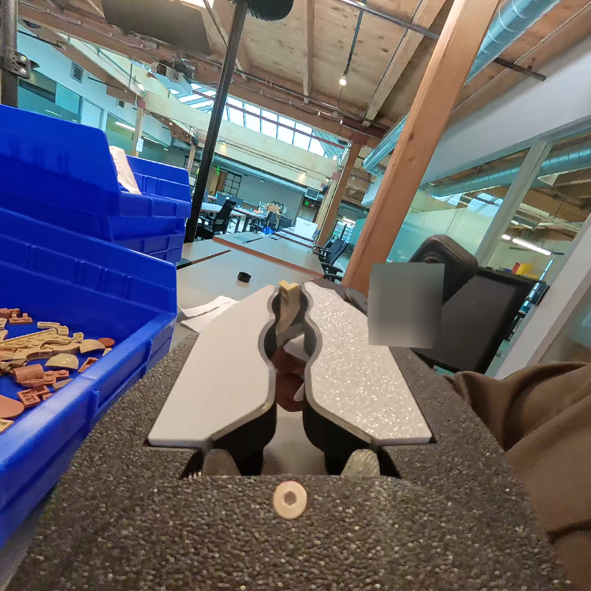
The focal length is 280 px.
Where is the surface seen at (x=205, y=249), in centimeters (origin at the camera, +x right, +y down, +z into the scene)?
(-45.5, -22.4, 142.6)

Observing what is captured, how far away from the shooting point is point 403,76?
4.172m

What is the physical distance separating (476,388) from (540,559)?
0.380m

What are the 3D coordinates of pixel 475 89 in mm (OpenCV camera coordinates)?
(2377, -2713, 3901)

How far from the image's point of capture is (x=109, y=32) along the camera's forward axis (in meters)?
5.115

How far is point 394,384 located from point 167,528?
5.9 cm

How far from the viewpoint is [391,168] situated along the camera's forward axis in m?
1.633

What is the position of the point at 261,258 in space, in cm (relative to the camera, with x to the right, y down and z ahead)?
(-21.2, -22.2, 176.5)

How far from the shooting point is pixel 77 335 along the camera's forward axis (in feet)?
0.939

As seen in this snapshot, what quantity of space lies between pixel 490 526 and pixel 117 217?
14.36 inches

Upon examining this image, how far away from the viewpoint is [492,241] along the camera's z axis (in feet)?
8.732

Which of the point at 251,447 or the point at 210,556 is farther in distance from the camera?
the point at 251,447

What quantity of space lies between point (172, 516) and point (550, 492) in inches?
13.60

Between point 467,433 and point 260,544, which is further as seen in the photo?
point 467,433

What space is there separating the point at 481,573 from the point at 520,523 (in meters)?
0.015

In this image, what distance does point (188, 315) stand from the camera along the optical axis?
1.565 feet

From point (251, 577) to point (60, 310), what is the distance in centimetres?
34.8

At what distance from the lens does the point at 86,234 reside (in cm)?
29.3

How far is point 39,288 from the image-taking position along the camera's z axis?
0.285 metres

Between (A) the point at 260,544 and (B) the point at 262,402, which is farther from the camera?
(B) the point at 262,402

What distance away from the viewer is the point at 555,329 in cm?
175.0
